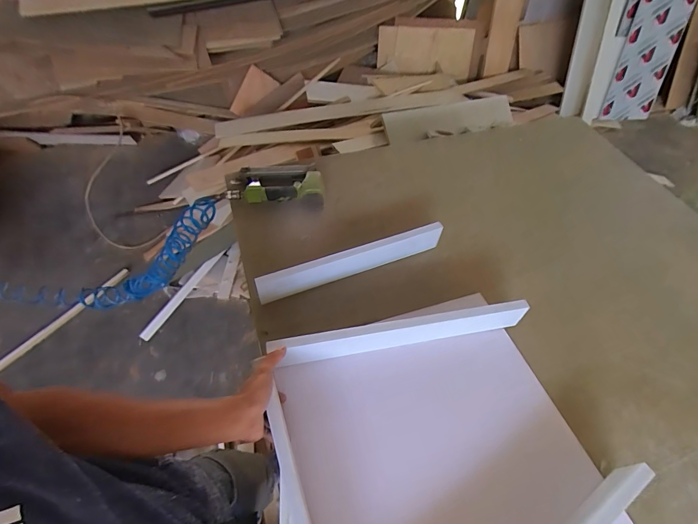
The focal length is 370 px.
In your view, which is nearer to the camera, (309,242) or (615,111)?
(309,242)

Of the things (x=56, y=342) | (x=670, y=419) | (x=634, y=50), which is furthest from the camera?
(x=634, y=50)

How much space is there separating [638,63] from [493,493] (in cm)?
261.6

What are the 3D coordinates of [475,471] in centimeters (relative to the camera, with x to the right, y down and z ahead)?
(20.2, 33.4, 58.6)

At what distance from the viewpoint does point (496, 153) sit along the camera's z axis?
1.035m

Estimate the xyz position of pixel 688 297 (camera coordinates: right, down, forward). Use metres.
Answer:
(0.756, 0.080, 0.818)

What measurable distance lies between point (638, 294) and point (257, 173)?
3.137ft

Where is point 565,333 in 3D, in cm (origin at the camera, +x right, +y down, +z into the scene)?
(44.9, 14.8, 75.9)

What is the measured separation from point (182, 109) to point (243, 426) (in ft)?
6.357

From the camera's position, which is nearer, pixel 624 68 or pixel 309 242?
pixel 309 242

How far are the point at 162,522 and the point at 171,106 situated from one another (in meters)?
2.011

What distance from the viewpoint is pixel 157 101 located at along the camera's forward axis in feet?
6.111

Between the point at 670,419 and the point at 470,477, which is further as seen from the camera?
the point at 670,419

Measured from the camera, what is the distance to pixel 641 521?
55.2cm

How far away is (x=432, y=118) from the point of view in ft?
4.621

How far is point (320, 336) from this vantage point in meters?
0.641

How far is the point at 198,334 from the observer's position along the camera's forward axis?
1.500 m

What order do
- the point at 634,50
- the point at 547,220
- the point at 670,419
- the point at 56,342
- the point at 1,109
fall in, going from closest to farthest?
the point at 670,419, the point at 547,220, the point at 56,342, the point at 1,109, the point at 634,50

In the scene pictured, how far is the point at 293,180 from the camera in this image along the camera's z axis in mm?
943

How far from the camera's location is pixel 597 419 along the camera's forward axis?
65.0cm

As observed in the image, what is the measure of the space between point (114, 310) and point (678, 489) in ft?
5.807

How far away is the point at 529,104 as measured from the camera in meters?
2.093

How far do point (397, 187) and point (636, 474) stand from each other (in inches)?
28.64
